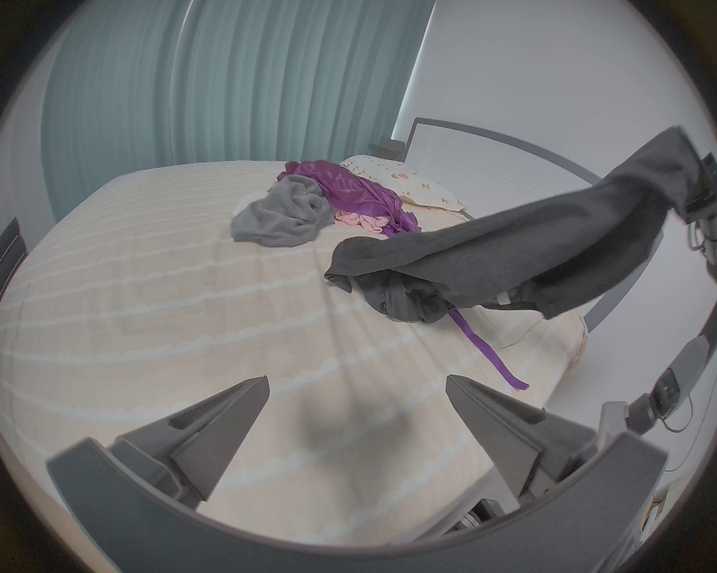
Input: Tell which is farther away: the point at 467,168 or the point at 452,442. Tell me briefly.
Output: The point at 467,168 lies farther out.
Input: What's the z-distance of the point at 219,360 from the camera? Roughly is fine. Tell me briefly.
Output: Its depth is about 186 mm.
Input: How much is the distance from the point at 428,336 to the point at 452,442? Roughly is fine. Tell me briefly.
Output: Around 154 mm, point to point.
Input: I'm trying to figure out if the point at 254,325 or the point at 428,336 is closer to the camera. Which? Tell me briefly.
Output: The point at 254,325 is nearer.
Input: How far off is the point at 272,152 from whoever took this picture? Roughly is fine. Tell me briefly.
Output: Roughly 1168 mm from the viewpoint.
